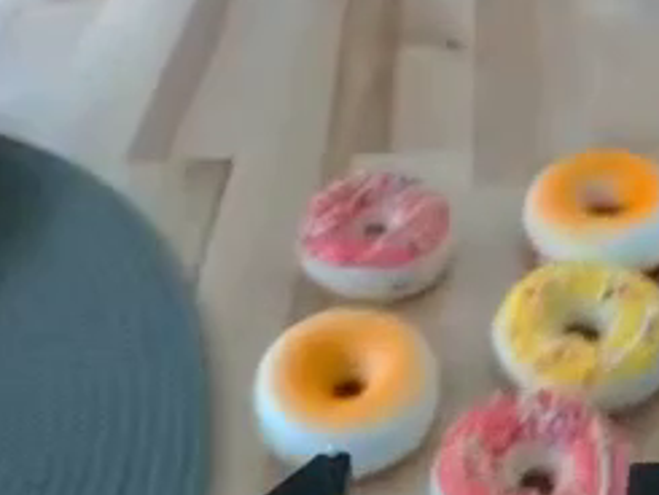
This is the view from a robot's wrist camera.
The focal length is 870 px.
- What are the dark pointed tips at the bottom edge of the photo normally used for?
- Gripping and picking things up
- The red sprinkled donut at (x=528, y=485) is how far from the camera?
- 200 mm
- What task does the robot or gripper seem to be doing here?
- It seems to be reaching to pick up one of the toy donuts.
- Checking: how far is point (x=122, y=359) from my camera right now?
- 260 mm
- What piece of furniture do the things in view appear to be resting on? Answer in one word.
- Table
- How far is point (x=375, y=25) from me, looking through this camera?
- 390 mm
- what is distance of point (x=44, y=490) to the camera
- 228 mm
